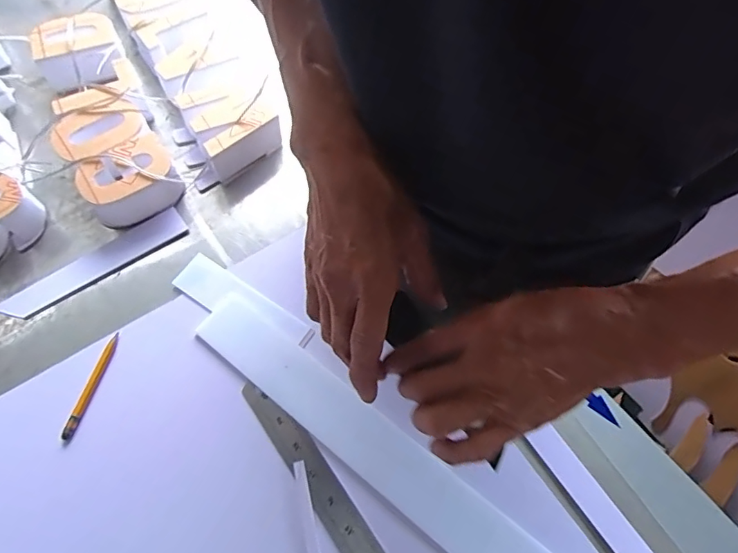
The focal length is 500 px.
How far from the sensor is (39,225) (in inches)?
18.79

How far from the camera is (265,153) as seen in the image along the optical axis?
530mm

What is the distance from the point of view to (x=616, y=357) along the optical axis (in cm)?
29.1

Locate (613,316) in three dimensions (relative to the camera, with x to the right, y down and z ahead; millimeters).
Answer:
(142, 23, 288)

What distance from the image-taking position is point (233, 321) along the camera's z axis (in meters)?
0.452

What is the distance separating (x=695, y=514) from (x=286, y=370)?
1069 millimetres

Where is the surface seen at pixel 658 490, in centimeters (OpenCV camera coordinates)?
(63.1, 46.6, 108.4)

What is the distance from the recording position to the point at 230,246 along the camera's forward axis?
495 mm

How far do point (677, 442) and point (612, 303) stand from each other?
1.020 meters

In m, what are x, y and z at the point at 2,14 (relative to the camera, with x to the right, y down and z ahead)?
(-0.443, -0.317, 0.601)

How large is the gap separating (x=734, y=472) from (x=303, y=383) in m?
1.068

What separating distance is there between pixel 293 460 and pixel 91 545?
6.54 inches

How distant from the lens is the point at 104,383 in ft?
1.392

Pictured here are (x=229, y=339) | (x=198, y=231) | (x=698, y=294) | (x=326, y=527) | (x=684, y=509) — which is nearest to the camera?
(x=698, y=294)

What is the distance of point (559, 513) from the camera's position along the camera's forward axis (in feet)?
1.423

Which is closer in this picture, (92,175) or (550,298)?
(550,298)

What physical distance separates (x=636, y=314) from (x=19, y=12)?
2.469ft

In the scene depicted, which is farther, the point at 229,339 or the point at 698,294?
the point at 229,339

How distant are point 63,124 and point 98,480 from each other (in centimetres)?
33.0

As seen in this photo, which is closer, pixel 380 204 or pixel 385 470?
pixel 380 204

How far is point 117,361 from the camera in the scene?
0.433 metres

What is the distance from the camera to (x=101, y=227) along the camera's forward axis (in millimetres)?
491

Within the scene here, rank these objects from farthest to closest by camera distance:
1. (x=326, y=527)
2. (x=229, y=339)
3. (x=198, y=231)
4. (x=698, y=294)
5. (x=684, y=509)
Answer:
(x=684, y=509) → (x=198, y=231) → (x=229, y=339) → (x=326, y=527) → (x=698, y=294)
